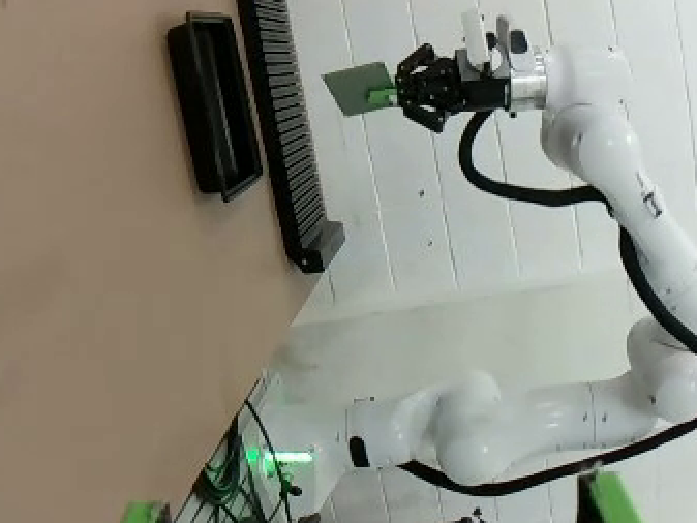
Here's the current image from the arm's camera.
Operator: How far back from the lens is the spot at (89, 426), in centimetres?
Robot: 47 centimetres
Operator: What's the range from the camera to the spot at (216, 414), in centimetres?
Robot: 69 centimetres
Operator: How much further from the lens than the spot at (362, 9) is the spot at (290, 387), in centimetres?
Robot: 31 centimetres
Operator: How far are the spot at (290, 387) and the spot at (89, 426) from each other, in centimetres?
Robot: 188 centimetres
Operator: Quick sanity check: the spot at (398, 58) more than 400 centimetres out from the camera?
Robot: nope
